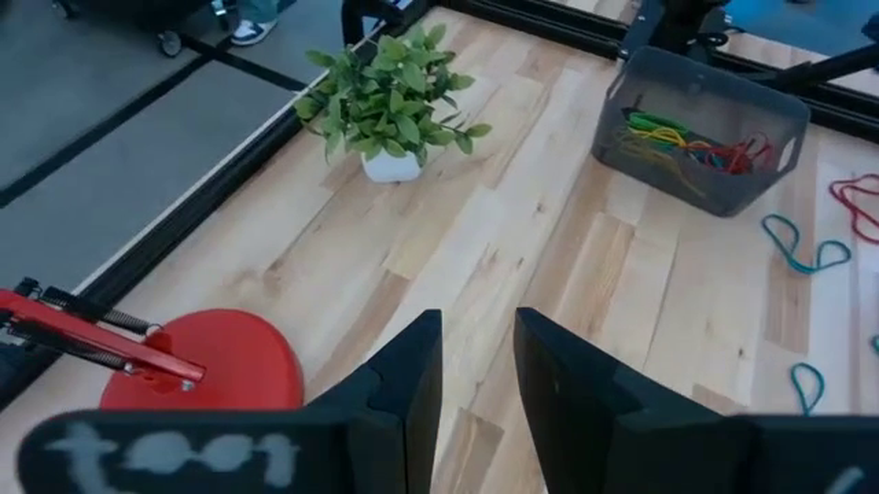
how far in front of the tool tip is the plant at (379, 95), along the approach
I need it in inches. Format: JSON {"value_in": 12.4}
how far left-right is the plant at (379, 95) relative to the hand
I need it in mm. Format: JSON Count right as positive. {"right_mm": -66}
